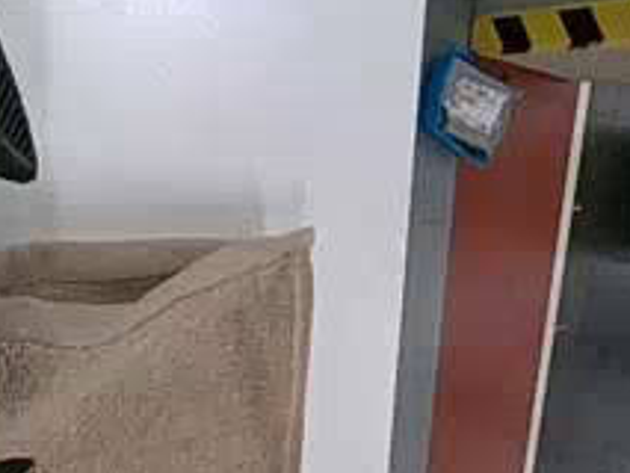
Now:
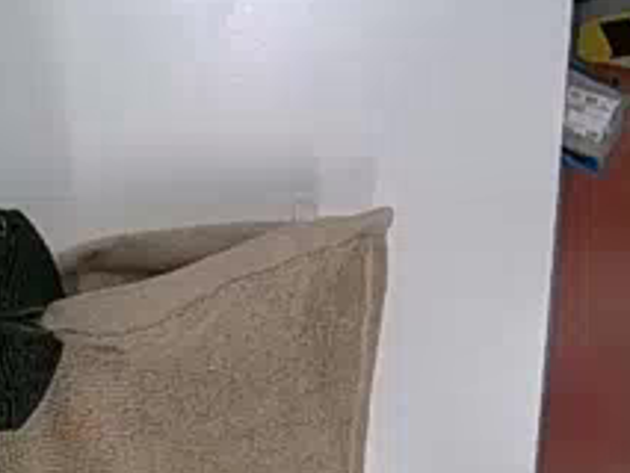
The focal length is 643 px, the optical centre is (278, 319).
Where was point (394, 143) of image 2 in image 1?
[229, 93]
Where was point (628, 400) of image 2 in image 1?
[512, 385]
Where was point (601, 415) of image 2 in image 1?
[487, 399]
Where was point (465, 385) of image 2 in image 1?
[316, 366]
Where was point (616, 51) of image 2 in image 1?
[506, 48]
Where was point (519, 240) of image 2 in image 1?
[375, 213]
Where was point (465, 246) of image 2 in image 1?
[315, 215]
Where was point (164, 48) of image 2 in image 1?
out of view
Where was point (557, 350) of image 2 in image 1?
[447, 336]
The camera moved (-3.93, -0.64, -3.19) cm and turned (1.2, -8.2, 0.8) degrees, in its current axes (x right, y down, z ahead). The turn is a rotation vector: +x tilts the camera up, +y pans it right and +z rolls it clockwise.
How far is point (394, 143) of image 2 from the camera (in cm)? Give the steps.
In image 1: (229, 93)
Lens distortion: small
With the camera's turn undone = (229, 93) rotated by (-1.2, 8.2, -0.8) degrees = (318, 108)
Disparity in x = 318 - 394 = -76 px
Pixels from centre = 318 - 278 = 40 px
Depth = (focal length * move right - pixels from centre * move ahead) / disparity = (643 * (-3.93) - 40 * (-3.19)) / (-76) = (-2526.99 - (-127.6)) / (-76) = -2399.39 / (-76) = 31.6 cm
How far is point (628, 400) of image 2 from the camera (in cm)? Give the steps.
In image 1: (512, 385)
Lens distortion: small
With the camera's turn undone = (512, 385) rotated by (-1.2, 8.2, -0.8) degrees = (625, 399)
Disparity in x = 625 - 628 = -3 px, too small to triangulate
Depth: about 245.0 cm
